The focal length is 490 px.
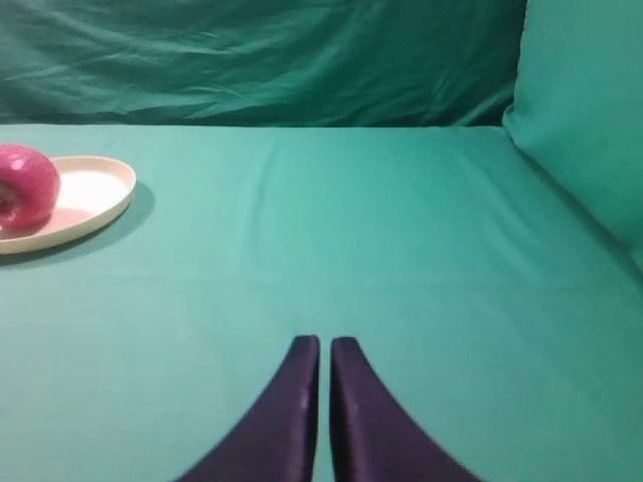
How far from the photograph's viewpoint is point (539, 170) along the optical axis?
1.842 ft

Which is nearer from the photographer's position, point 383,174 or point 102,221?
point 102,221

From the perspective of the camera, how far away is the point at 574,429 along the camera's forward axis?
0.928ft

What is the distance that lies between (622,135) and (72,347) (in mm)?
459

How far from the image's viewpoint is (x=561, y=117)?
0.52 m

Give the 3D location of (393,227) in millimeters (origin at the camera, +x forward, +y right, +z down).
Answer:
(471, 69, -5)

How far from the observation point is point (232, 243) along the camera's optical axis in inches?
17.96

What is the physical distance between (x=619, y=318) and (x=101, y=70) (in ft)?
2.37

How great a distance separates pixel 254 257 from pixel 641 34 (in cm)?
36.2

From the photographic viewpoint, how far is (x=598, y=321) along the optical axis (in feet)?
1.16

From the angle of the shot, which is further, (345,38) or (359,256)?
(345,38)

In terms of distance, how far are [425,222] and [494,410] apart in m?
0.21

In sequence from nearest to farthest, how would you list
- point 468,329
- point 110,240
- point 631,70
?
1. point 468,329
2. point 631,70
3. point 110,240

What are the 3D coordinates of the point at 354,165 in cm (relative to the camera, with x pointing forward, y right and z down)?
(59.1, 4.0, -8.1)

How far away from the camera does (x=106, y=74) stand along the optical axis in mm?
740

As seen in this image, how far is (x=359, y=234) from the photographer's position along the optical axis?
18.21 inches

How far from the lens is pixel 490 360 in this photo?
328mm

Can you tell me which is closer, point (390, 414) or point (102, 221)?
point (390, 414)

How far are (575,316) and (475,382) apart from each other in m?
0.10

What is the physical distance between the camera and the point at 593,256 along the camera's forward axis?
42.1cm

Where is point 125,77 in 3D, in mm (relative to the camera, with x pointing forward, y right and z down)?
(739, -289, -230)

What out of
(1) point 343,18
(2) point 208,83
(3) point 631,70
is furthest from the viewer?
(2) point 208,83

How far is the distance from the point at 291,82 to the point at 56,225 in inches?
14.98
